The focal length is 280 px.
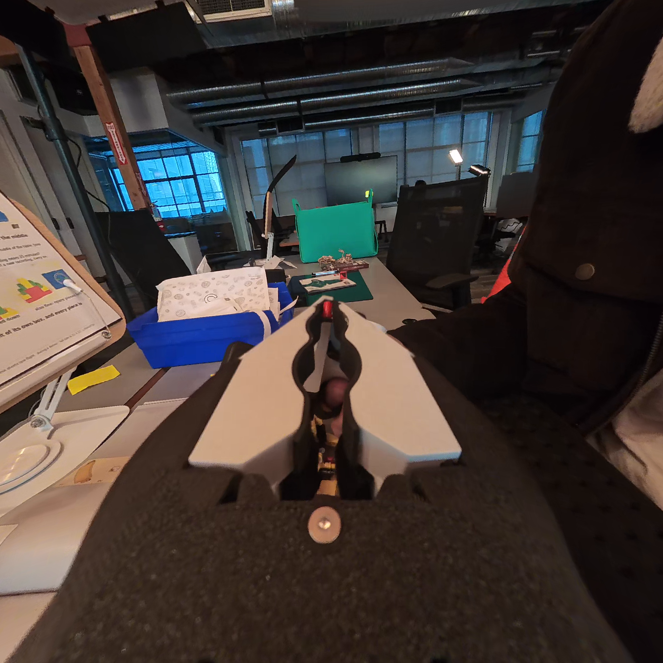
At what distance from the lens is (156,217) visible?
3983 millimetres

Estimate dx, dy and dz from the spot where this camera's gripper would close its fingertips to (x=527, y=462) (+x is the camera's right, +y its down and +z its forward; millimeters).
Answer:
(190, 141, 116)

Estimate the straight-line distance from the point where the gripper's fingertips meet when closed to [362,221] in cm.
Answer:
135.5

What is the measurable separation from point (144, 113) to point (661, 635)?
6.37 meters

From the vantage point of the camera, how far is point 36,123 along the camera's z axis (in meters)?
3.70

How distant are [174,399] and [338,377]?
1.277 feet

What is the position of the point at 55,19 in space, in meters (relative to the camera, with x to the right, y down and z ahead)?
(-0.527, -0.596, 0.531)

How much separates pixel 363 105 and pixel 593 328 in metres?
6.25

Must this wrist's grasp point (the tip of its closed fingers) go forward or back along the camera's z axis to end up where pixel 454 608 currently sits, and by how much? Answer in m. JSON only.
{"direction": "back", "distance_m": 0.112}

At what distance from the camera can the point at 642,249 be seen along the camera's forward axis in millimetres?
217

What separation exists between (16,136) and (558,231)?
5.83m

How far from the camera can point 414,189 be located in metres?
1.33

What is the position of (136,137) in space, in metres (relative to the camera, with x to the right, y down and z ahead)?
(-3.354, -3.348, 4.795)

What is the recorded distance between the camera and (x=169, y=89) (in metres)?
4.47

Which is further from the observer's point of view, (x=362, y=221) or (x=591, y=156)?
(x=362, y=221)

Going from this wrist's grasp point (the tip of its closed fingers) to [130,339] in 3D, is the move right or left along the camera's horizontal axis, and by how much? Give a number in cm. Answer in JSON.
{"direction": "left", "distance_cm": 67.6}

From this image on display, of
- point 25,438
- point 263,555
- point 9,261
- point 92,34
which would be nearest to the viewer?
point 263,555

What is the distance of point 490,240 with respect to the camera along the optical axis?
3.50 meters

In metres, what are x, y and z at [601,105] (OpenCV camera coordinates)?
(0.224, -0.187, 0.231)

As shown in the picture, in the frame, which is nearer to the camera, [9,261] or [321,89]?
[9,261]

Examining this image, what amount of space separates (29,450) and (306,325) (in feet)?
1.62

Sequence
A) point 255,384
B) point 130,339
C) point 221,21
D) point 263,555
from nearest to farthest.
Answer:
1. point 263,555
2. point 255,384
3. point 130,339
4. point 221,21

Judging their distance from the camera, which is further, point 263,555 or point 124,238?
point 124,238

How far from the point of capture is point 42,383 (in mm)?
310

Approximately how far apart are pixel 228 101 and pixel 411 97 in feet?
10.27

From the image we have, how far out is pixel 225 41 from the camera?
279.4cm

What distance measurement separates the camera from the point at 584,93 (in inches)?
9.59
